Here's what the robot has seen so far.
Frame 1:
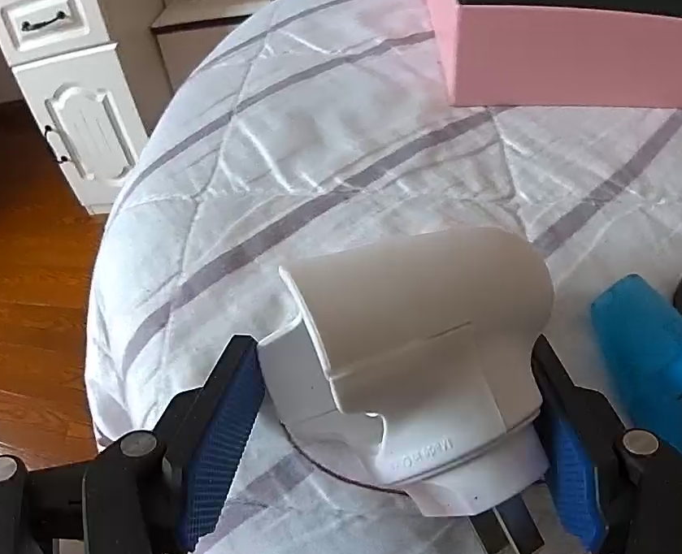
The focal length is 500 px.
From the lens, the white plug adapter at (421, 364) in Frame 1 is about 3.4 in away.
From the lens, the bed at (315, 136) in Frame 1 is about 7.0 in away.
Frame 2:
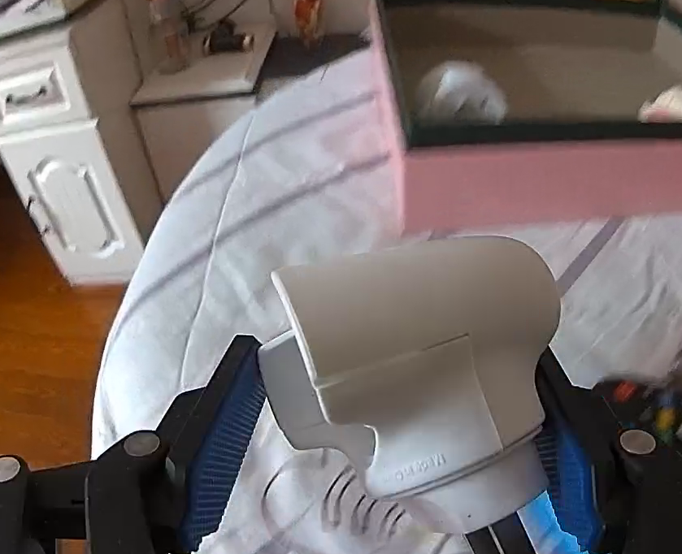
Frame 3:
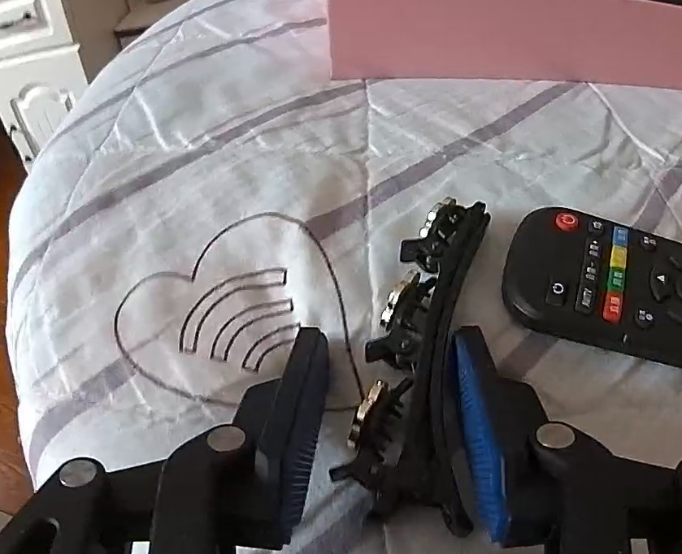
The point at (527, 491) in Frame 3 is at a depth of 2.7 in.
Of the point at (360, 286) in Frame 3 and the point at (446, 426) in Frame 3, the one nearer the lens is the point at (446, 426) in Frame 3.
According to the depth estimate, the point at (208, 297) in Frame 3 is 5.1 in from the camera.
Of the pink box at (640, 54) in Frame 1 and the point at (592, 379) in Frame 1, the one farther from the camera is the pink box at (640, 54) in Frame 1.
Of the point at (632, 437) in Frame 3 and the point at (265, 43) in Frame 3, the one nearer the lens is the point at (632, 437) in Frame 3.
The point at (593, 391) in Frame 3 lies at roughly 4.2 in from the camera.
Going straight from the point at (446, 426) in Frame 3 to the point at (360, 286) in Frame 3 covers 1.8 in.
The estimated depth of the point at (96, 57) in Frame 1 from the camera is 32.1 in.
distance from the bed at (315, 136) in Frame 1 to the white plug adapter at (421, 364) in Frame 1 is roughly 4.5 in
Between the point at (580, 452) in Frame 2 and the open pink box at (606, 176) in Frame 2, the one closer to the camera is the point at (580, 452) in Frame 2.
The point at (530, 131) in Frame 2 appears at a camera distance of 7.7 in.
